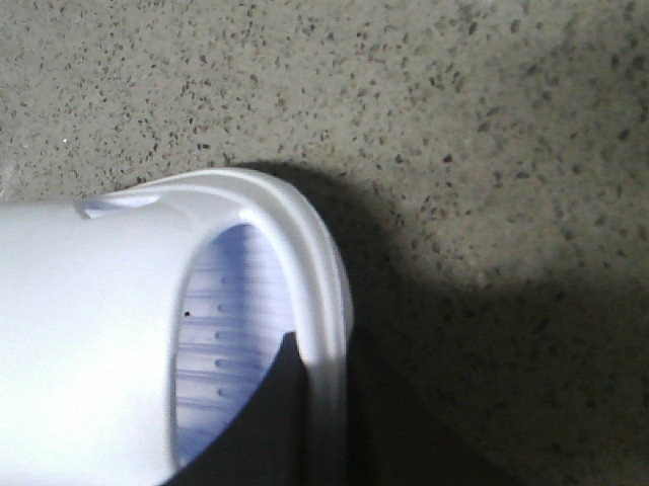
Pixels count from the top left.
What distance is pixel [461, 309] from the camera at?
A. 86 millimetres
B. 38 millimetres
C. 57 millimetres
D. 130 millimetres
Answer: D.
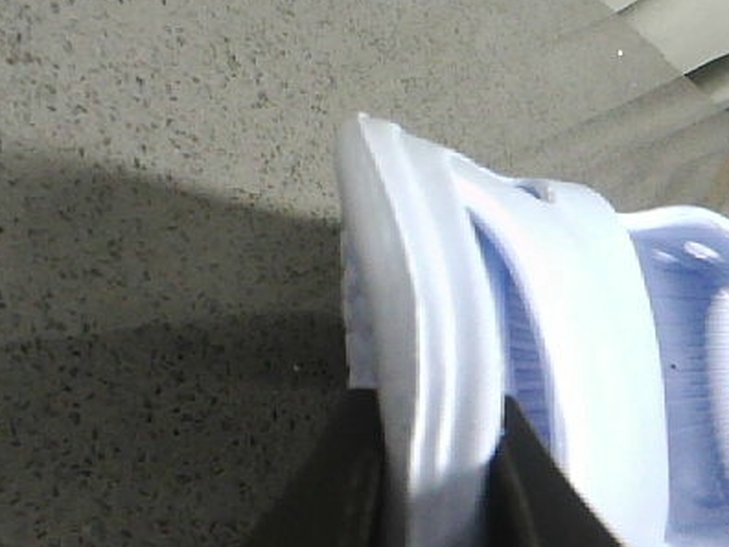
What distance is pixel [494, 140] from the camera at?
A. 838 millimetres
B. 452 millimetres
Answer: B.
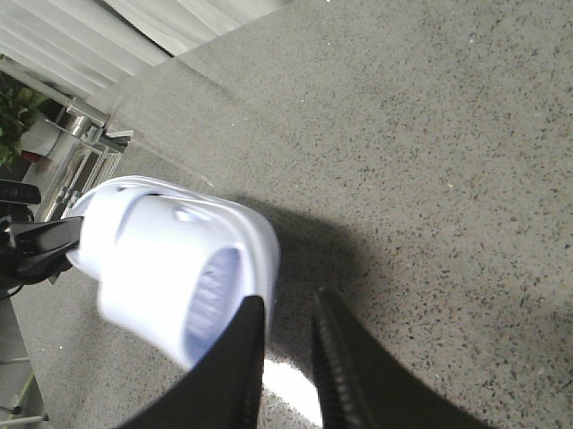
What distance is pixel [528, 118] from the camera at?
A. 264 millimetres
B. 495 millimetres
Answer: A.
